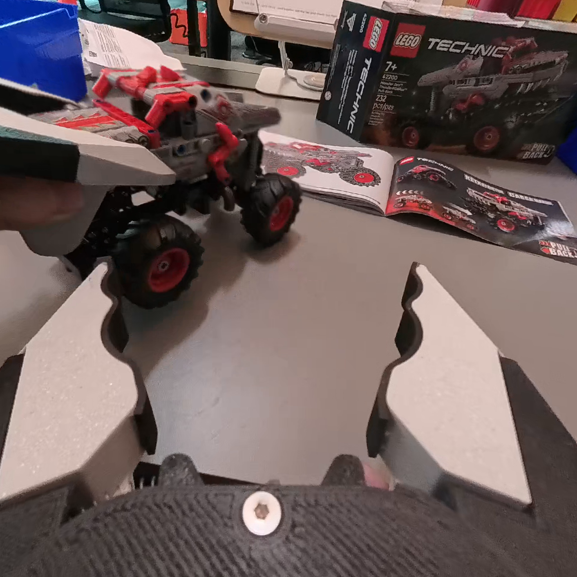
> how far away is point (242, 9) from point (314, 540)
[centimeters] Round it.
Looks like 60 centimeters.
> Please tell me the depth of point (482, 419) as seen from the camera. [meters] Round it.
About 0.07 meters from the camera.
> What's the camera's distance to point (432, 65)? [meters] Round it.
Maybe 0.39 meters.
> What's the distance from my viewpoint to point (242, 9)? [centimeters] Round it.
46 centimeters from the camera.
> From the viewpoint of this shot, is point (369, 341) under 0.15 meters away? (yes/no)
no
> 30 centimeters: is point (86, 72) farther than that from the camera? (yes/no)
yes
